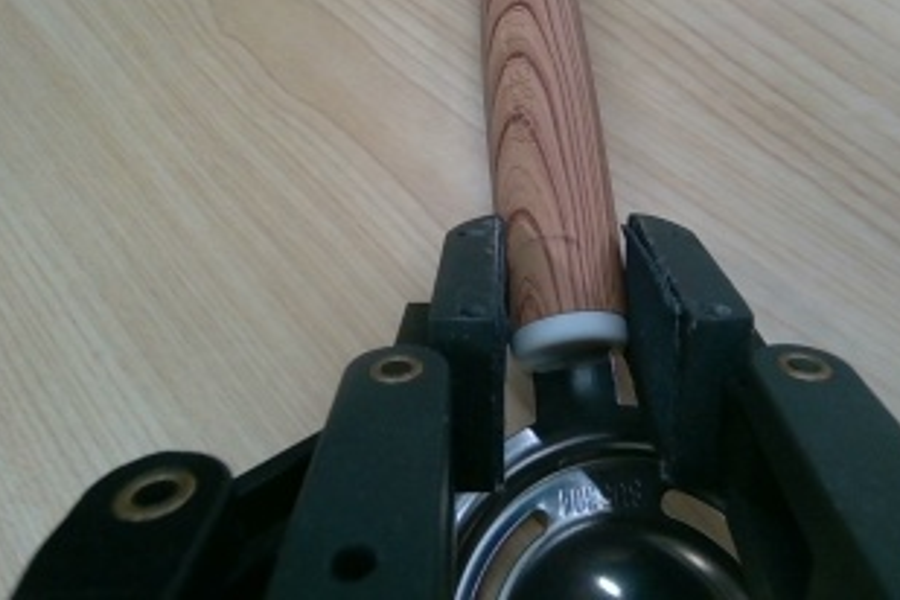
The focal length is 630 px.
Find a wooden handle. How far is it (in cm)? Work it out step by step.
Location: (546, 132)
Opposite edges: (488, 117), (595, 101)
Apparent size = sqrt((595 - 488)^2 + (117 - 101)^2) = 108 px
True size: about 1.9 cm
Depth = focal length * true size / apparent size = 630 * 1.9 / 108 = 11.1 cm
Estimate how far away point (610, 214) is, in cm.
10.0
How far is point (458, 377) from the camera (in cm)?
7.7
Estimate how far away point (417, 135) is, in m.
0.140
